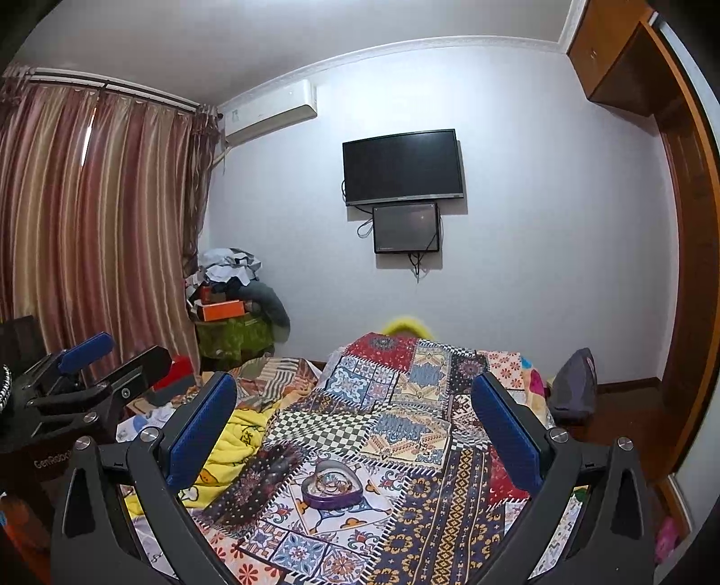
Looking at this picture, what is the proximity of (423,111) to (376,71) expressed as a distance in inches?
20.41

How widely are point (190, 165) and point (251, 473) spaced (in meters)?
2.431

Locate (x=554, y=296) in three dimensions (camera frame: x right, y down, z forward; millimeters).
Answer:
(1247, -9, 1371)

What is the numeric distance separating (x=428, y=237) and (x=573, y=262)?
960 mm

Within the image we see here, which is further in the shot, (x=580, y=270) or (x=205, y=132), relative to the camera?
(x=205, y=132)

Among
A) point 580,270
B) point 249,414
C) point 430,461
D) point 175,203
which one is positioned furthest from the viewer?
point 175,203

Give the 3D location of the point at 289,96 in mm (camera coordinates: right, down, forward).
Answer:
(-463, -1511, 1656)

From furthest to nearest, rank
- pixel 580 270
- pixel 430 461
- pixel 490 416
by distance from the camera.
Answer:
pixel 580 270
pixel 430 461
pixel 490 416

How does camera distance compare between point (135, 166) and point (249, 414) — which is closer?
point (249, 414)

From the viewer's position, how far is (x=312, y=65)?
165.2cm

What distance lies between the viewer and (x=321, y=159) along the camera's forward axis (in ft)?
5.881

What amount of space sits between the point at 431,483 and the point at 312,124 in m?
2.164

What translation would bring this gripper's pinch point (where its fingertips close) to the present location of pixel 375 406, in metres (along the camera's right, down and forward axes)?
(0.074, 0.285, 0.650)

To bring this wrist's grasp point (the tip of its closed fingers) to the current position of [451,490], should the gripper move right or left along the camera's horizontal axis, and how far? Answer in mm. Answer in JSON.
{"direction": "right", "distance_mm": 177}

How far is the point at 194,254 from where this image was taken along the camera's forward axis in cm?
212.2

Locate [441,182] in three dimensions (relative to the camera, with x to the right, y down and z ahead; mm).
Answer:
(533, -673, 1471)

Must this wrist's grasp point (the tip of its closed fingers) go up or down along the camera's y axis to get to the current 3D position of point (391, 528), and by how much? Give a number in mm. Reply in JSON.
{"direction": "down", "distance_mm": 316}

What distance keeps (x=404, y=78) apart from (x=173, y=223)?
203.1 cm

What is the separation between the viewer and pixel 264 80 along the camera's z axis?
1772 millimetres

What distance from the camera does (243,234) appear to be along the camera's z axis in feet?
6.960

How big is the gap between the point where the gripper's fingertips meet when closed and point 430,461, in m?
0.439

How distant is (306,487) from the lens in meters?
0.385

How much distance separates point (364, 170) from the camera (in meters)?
1.631

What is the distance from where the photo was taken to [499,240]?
4.786ft

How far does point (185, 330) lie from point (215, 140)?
1.744 meters

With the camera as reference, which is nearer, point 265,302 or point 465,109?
point 465,109

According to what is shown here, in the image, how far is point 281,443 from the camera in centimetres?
54.1
